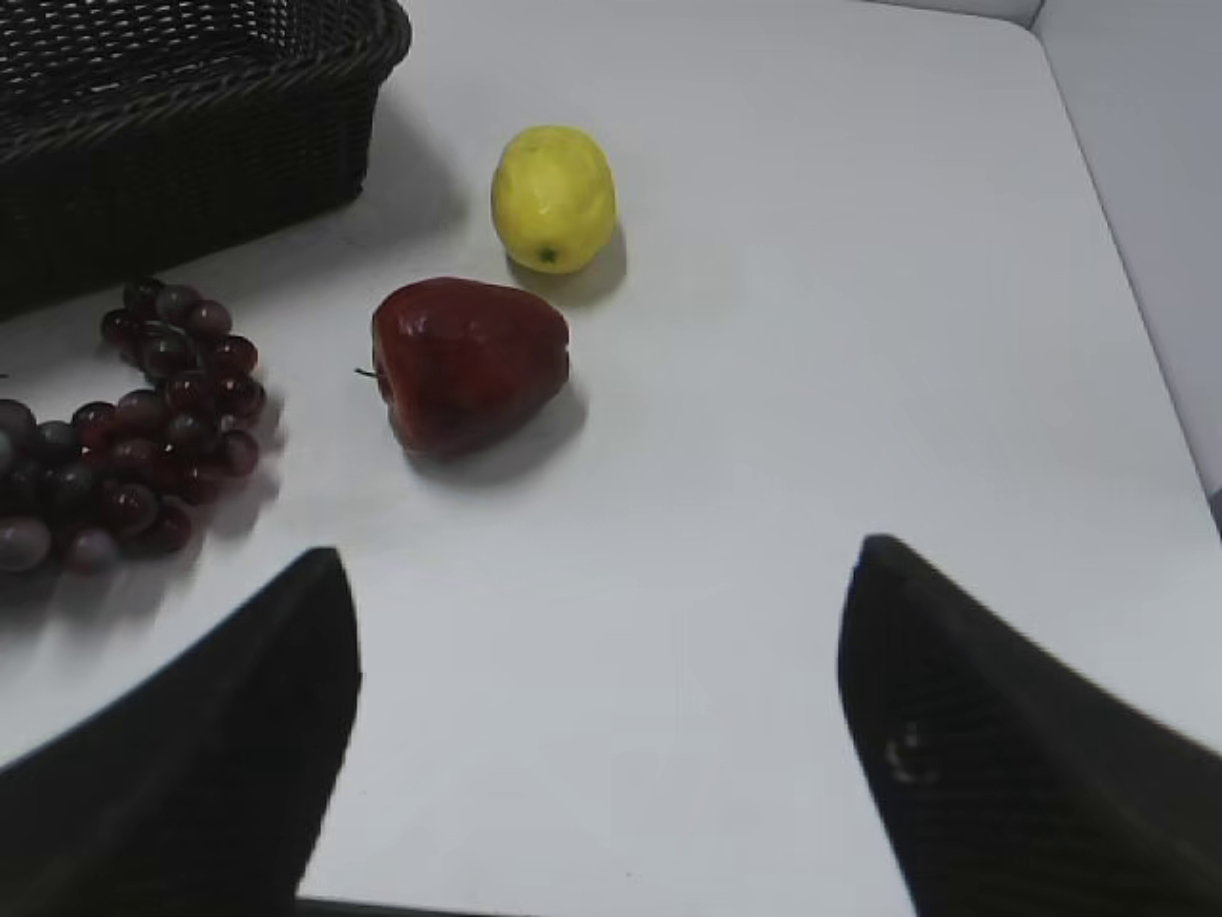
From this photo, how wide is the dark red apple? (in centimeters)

Side to side, the width of the dark red apple is about 7.9 cm.

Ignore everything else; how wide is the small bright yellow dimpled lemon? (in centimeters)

For the small bright yellow dimpled lemon, the width is 6.0 cm.

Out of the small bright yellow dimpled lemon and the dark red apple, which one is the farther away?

Comparing the dark red apple and the small bright yellow dimpled lemon, the more distant object is the small bright yellow dimpled lemon.

